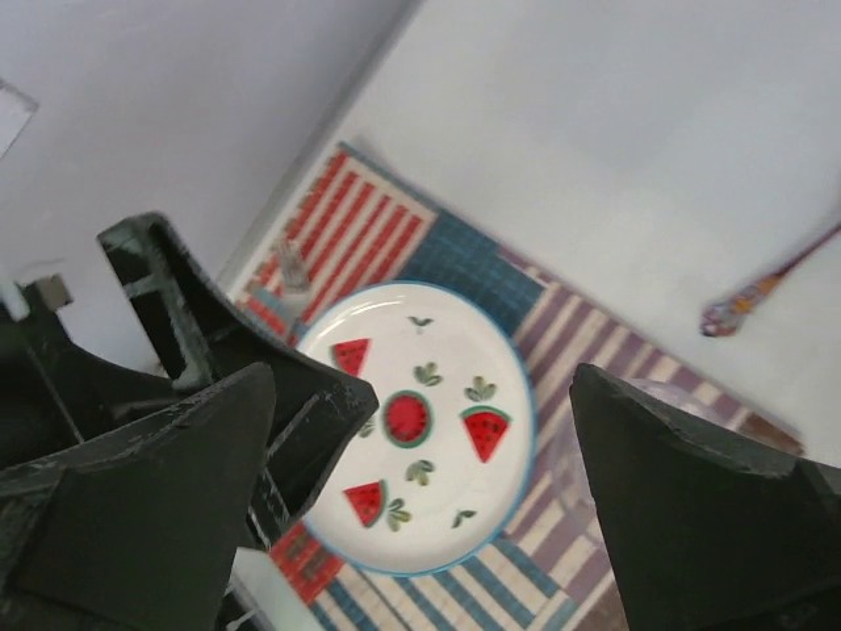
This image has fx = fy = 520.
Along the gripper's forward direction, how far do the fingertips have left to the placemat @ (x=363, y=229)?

Approximately 245 mm

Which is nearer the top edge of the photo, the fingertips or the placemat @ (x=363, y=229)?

The placemat @ (x=363, y=229)

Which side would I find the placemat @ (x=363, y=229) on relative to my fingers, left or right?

Left

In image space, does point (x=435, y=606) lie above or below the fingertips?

Below

